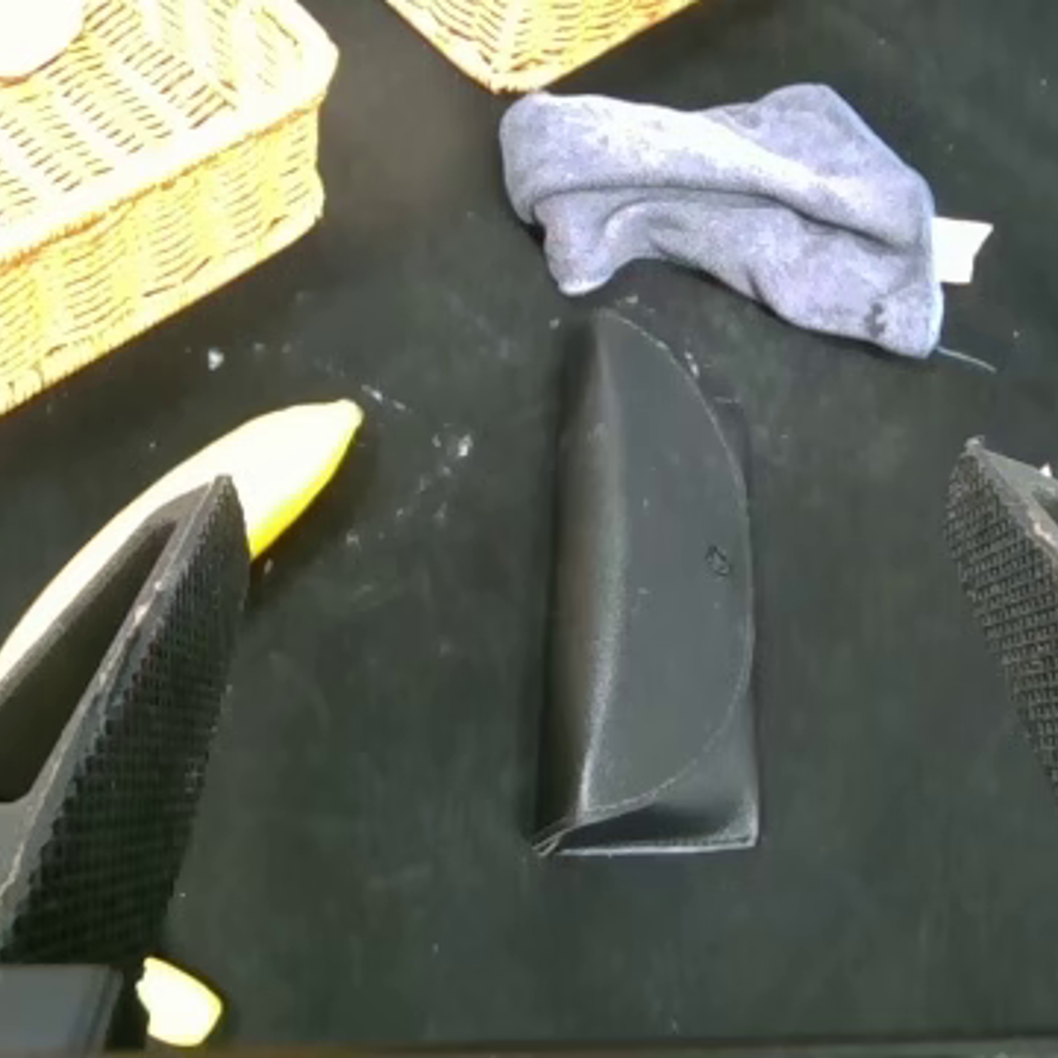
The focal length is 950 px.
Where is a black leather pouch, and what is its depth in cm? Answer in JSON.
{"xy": [650, 774], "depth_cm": 26.2}
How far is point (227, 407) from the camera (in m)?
0.32
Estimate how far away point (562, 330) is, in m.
0.36
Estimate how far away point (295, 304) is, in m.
0.34
